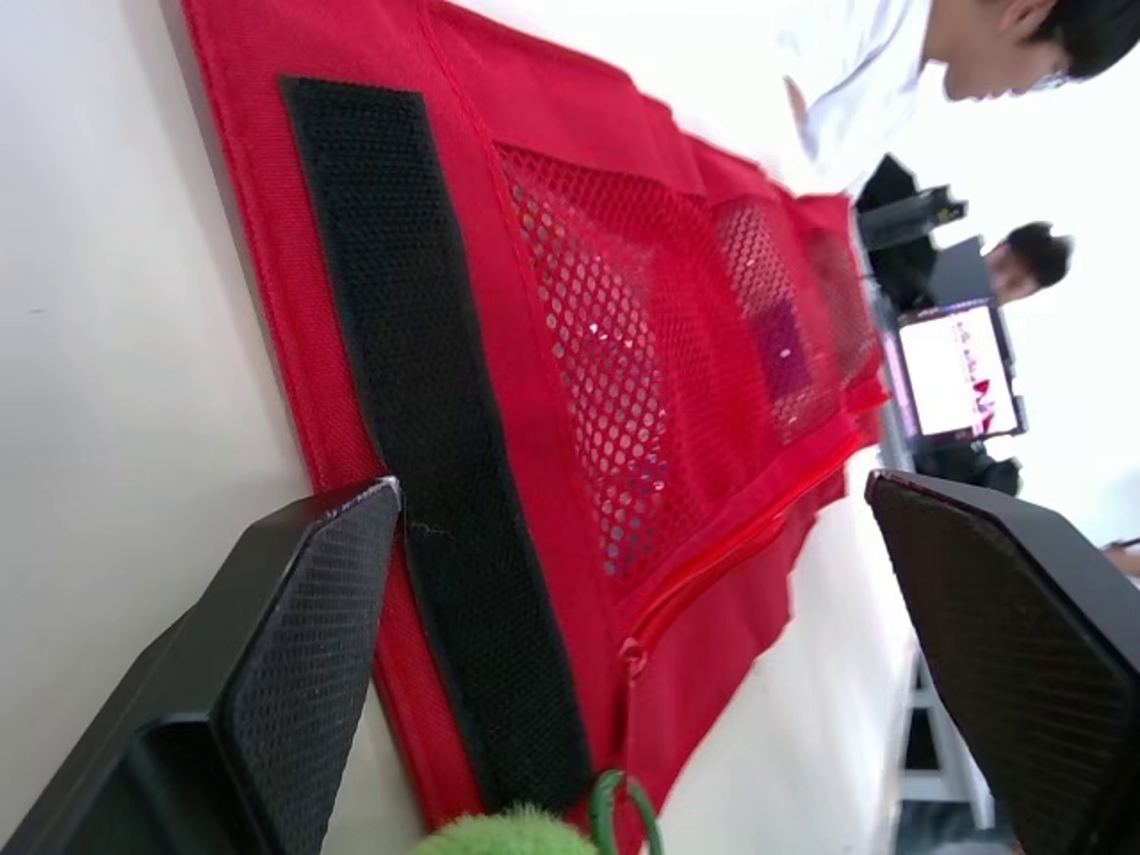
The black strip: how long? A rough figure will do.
5 inches

